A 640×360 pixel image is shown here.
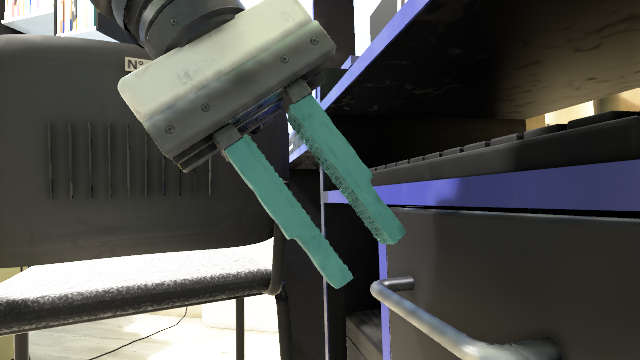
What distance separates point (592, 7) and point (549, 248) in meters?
0.214

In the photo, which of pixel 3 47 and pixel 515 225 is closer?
pixel 515 225

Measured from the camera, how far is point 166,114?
17.3cm

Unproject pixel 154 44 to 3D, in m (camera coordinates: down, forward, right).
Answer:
(-0.073, 0.184, -0.089)

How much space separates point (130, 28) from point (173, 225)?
0.329 metres

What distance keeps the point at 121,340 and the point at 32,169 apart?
1390 mm

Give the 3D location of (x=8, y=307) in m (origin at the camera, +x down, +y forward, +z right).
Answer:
(0.168, 0.449, -0.410)

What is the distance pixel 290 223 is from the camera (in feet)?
0.597

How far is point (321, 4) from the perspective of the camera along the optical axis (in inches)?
44.38

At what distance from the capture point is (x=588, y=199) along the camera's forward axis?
12.9 cm

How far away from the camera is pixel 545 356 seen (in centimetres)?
13.7

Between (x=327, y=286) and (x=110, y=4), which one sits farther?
(x=327, y=286)

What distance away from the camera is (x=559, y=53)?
33.2cm

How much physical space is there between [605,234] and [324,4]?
117.6 centimetres

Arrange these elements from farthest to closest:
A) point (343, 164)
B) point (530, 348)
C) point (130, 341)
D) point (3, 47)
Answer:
point (130, 341), point (3, 47), point (343, 164), point (530, 348)

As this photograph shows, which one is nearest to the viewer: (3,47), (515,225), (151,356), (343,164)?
(515,225)

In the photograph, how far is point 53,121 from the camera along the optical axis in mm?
405

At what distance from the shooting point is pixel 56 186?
1.357ft

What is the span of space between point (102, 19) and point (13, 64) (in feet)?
5.414

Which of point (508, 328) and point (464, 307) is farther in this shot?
point (464, 307)

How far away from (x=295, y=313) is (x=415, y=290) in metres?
0.888

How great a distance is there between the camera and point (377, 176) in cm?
38.0

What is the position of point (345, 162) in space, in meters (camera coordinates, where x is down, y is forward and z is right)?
(-0.010, 0.192, 0.014)
